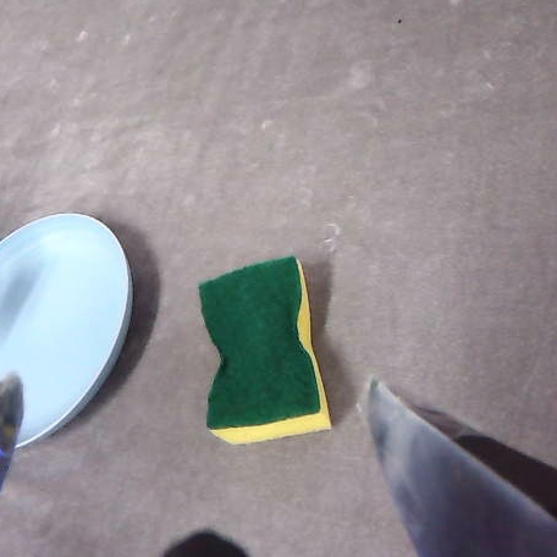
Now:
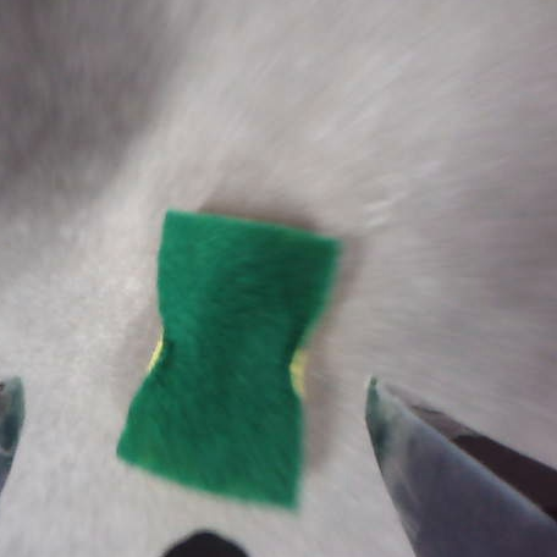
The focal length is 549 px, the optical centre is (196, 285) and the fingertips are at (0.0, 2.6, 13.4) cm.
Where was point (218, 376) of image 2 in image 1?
[251, 355]
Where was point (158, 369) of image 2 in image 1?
[218, 370]
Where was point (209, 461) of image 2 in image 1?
[259, 402]
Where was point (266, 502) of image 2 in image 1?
[301, 411]
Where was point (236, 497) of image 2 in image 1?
[282, 417]
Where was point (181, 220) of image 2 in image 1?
[207, 284]
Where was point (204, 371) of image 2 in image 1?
[243, 357]
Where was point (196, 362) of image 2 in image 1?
[237, 354]
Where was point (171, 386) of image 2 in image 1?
[227, 374]
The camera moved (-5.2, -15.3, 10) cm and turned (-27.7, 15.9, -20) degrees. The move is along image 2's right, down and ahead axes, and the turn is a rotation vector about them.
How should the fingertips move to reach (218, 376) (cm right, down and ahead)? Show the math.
Match in image 1: (251, 355)
Lens distortion: small
With the camera's turn undone = (251, 355) rotated by (27.7, -15.9, 20) degrees = (116, 71)
Parallax in y = 71 − 376 = -305 px
Pixels from centre = 71 − 285 = -214 px
Depth = (focal length × move down − pixels from centre × move ahead) ÷ parallax = (549 × (-15.3) − (-214) × 10) ÷ (-305) = (-8399.7 − (-2140)) ÷ (-305) = -6259.7 ÷ (-305) = 20.5 cm
Right of the camera = (x − centre x) × depth ÷ focal length = (218 − 196) × 20.5 ÷ 549 = 0.8 cm
Down from the camera = (y − centre y) × depth ÷ focal length = (376 − 285) × 20.5 ÷ 549 = 3.4 cm
Offset = (right, down, depth) − fingertips = (0.8, 3.4, 20.5) − (0.0, 2.6, 13.4) = (0.8, 0.8, 7.1) cm
Would the fingertips close on that exact spot? no
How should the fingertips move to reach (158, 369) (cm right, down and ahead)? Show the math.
Match in image 1: (218, 370)
Lens distortion: small
With the camera's turn undone = (218, 370) rotated by (27.7, -15.9, 20) degrees = (77, 73)
Parallax in y = 73 − 369 = -296 px
Pixels from centre = 73 − 285 = -212 px
Depth = (focal length × move down − pixels from centre × move ahead) ÷ parallax = (549 × (-15.3) − (-212) × 10) ÷ (-296) = (-8399.7 − (-2120)) ÷ (-296) = -6279.7 ÷ (-296) = 21.2 cm
Right of the camera = (x − centre x) × depth ÷ focal length = (158 − 196) × 21.2 ÷ 549 = -1.5 cm
Down from the camera = (y − centre y) × depth ÷ focal length = (369 − 285) × 21.2 ÷ 549 = 3.2 cm
Offset = (right, down, depth) − fingertips = (-1.5, 3.2, 21.2) − (0.0, 2.6, 13.4) = (-1.5, 0.6, 7.8) cm
Would the fingertips close on that exact spot? no
